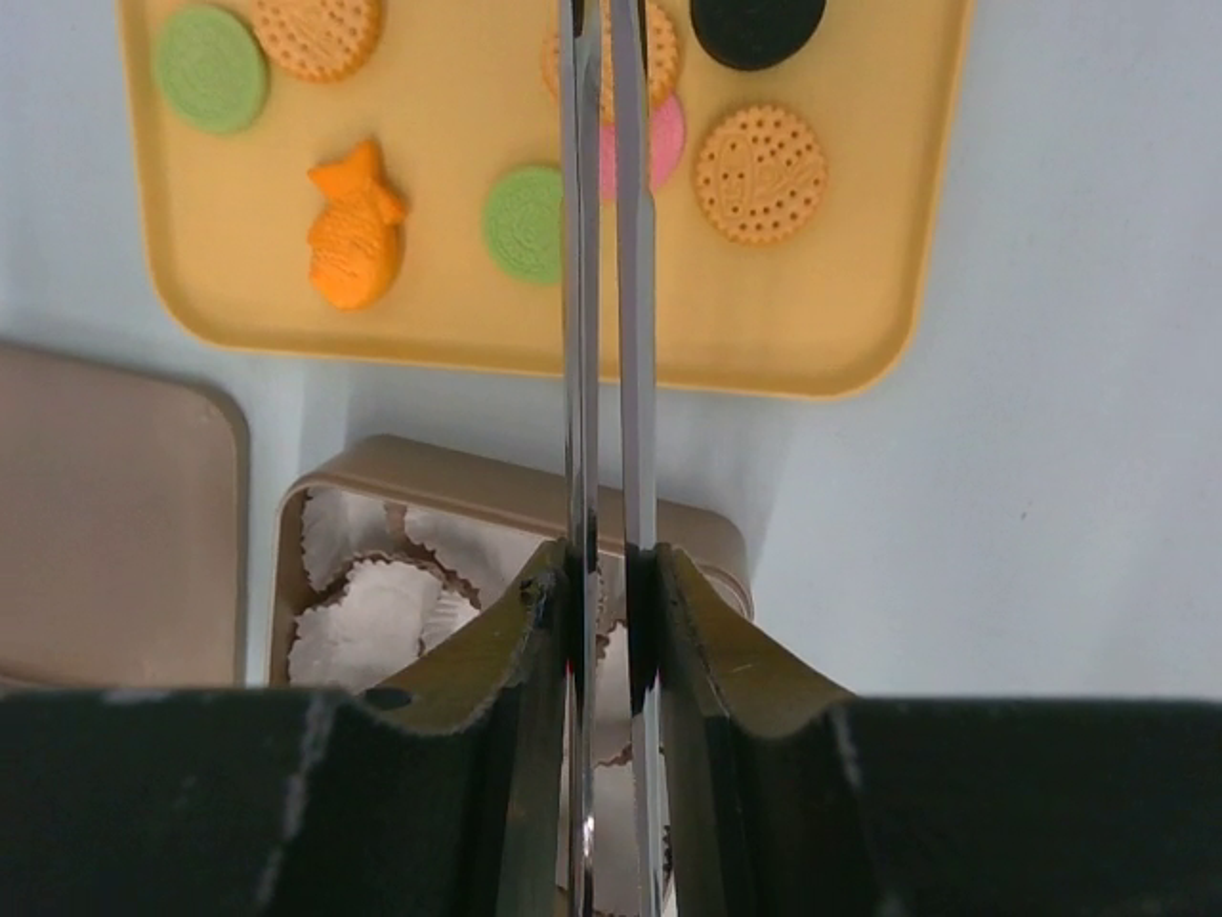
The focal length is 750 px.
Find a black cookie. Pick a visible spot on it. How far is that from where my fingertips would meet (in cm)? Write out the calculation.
Where the fingertips would meet: at (613, 548), depth ~ 14.9 cm
Black cookie: at (745, 33), depth ~ 25.4 cm
Ahead = object depth - fingertip depth = 25.4 - 14.9 = 10.5 cm
Right of the fingertips ~ 4.4 cm
Down from the fingertips ~ -16.4 cm
Straight-line distance = sqrt(ahead**2 + right**2 + down**2) = sqrt(10.5**2 + 4.4**2 + (-16.4)**2) = 20.0 cm
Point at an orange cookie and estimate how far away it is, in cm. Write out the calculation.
Location: (760, 167)
Opposite edges: (760, 106), (760, 243)
Size in the image = 243 - 106 = 137 px
True size ~ 4.7 cm
Depth = focal length * true size / size in the image = 750 * 4.7 / 137 = 25.7 cm
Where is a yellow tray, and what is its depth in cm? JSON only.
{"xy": [804, 316], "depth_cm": 28.9}
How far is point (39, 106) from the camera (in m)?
0.299
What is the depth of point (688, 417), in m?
0.308
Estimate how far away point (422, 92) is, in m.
0.280
